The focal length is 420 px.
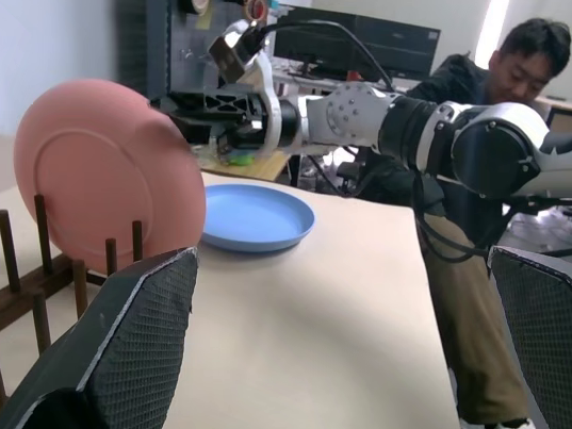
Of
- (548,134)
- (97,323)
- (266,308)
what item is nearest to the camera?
(97,323)

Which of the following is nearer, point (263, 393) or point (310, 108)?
point (263, 393)

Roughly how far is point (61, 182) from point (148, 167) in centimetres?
9.2

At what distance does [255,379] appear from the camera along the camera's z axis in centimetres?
33.9

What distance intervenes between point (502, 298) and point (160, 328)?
0.245 feet

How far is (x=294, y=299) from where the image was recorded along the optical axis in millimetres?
451

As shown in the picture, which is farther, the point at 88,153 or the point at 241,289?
the point at 241,289

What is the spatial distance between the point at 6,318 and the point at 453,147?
405 mm

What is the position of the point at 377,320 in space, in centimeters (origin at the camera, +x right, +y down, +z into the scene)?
(9.5, 11.1, 43.1)

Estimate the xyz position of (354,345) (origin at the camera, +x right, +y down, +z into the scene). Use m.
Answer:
(0.064, 0.124, 0.392)

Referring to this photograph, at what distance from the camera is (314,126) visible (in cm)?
43.9

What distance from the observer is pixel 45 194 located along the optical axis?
39.7 cm

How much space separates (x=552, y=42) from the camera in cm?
98.7

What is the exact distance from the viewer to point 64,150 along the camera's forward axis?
0.37 m

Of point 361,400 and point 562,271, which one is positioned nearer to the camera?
point 562,271

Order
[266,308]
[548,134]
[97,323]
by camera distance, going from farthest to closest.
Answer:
1. [266,308]
2. [548,134]
3. [97,323]

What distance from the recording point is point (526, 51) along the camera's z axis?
1.01 meters

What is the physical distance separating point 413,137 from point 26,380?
370 mm

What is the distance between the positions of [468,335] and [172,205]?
71.7cm

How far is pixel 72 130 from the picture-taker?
36.1 centimetres

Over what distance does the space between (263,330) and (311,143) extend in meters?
0.20

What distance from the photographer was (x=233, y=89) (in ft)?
1.31

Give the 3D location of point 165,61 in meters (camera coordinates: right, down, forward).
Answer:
(-0.306, -0.391, 1.091)
